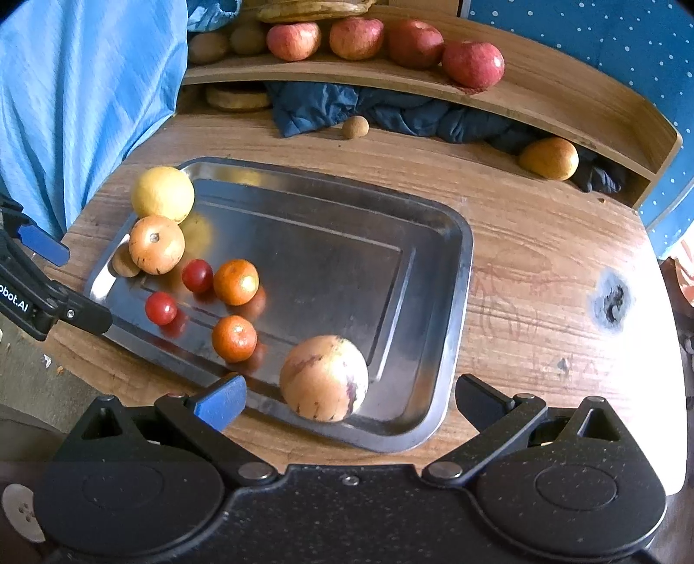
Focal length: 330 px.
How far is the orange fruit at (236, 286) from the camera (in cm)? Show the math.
Real size: about 3.2 cm
Edge pixels: (236, 259), (236, 305)
Size in pixels = 305 - 259 = 46 px
Distance = focal length * real size / size in pixels = 330 * 3.2 / 46 = 23.0 cm
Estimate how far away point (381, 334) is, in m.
0.222
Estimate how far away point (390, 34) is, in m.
0.283
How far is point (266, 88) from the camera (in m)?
0.346
